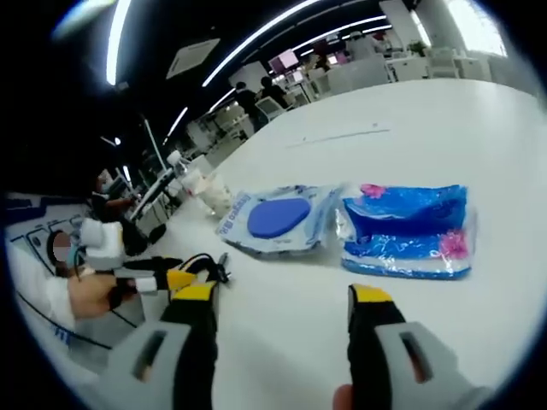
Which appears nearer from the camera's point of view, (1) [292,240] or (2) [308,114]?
(1) [292,240]

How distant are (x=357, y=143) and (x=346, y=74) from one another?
105.7 centimetres

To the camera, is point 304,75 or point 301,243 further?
point 304,75

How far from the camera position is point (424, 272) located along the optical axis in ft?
0.351

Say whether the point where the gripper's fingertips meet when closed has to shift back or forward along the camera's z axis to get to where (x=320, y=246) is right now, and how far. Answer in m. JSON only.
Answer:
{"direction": "forward", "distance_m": 0.036}

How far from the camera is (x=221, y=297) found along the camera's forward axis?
208 mm

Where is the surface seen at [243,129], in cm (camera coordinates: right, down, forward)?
(-100.4, -207.5, 434.0)

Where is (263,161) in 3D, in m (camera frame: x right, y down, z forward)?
(-0.052, -0.139, 0.517)

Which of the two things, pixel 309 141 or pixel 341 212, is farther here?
pixel 309 141

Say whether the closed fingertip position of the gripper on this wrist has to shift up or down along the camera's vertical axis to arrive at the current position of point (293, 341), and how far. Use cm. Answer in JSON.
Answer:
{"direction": "down", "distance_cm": 6.4}

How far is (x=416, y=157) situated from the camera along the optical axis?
20.4 centimetres

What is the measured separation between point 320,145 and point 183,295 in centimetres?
39.6

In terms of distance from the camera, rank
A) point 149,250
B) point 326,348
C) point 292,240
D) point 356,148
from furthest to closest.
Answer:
point 149,250 > point 356,148 > point 292,240 > point 326,348

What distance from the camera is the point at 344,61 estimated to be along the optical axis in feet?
7.065

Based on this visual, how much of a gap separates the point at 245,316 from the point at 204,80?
555.0 centimetres

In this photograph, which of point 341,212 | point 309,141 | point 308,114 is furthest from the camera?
point 308,114

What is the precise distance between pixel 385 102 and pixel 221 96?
17.734 ft

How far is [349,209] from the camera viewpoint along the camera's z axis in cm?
16.8

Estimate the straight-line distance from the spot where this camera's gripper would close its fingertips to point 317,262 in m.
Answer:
0.060

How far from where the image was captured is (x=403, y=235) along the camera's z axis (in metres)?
0.137

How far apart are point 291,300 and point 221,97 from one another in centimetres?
573.4

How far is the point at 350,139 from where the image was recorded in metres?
0.345

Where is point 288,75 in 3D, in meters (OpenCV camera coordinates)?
(0.150, -2.740, 2.967)

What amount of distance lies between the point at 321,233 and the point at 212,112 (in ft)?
18.548

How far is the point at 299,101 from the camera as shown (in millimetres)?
3360

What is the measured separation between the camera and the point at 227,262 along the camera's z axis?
0.841 feet

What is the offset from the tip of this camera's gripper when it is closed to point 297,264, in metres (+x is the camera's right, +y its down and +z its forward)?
(0.006, 0.008, 0.066)
